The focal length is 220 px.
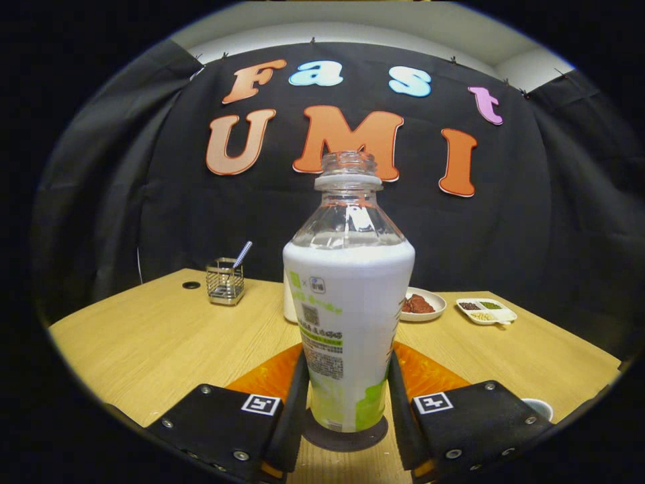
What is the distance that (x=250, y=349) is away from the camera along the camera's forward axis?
294 millimetres

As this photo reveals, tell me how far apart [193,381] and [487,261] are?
89.7 cm

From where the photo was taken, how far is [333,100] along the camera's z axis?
1.989 ft

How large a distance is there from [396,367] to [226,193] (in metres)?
0.729

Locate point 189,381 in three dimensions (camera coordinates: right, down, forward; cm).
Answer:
(-18.3, 20.1, 18.8)

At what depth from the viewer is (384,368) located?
9.8 centimetres

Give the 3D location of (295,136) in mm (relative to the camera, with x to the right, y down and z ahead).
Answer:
(-94, -384, 626)

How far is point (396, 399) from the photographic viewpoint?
7.0cm

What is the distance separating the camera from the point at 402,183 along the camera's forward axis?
2.025ft

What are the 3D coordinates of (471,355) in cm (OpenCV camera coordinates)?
(23.9, 21.4, 25.1)

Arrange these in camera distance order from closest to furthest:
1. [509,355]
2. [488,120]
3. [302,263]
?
[302,263], [509,355], [488,120]

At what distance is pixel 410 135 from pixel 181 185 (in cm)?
82.9

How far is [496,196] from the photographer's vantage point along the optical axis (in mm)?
605

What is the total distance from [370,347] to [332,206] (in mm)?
75

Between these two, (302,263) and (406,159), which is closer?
(302,263)

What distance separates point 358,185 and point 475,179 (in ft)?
2.487

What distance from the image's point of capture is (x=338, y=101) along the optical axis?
60.5 centimetres

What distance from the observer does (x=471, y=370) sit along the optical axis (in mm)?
215

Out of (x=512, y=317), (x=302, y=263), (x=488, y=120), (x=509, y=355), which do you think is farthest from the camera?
(x=488, y=120)

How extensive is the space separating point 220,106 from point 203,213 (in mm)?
507

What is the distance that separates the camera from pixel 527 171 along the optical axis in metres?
0.583

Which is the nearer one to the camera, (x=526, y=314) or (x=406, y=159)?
(x=526, y=314)

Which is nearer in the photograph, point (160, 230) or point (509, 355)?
point (509, 355)
